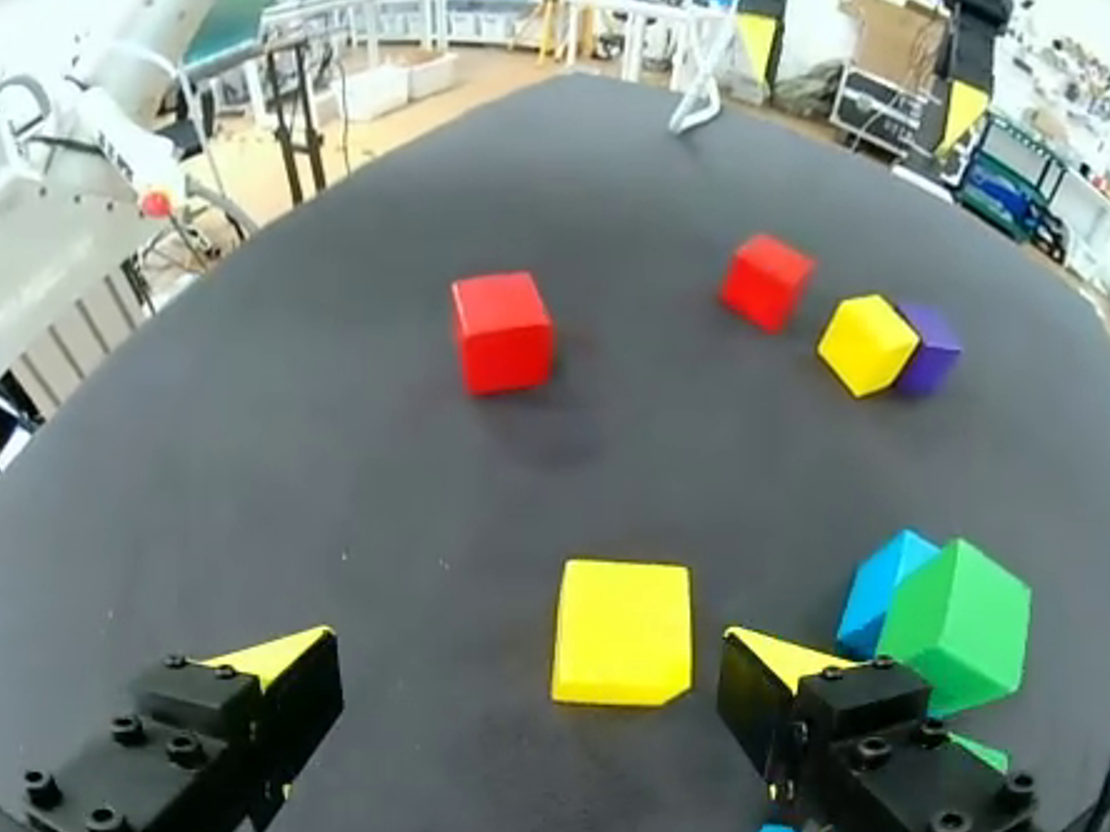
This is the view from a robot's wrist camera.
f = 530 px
**Work out how far the yellow cube at (x=623, y=625) is from the camera's viewpoint.
(A) 10 in
(B) 2 in
(C) 4 in**
(C)

**checking depth order, the blue cube at (x=873, y=588) or the green cube at (x=958, y=618) nearer the camera?
(A) the green cube
(B) the blue cube**
(A)

**Would the red cube at (x=501, y=321) go between two walls 0.6 in apart?
(A) Yes
(B) No**
(B)

**What is the distance between the camera and the red cube at (x=501, y=321)?
(A) 24 in
(B) 13 in
(C) 7 in
(D) 47 in**
(C)

**Measure how far the green cube at (x=958, y=618) and the red cube at (x=501, y=321) are from each other.
(A) 1 in
(B) 6 in
(C) 4 in
(D) 2 in**
(B)

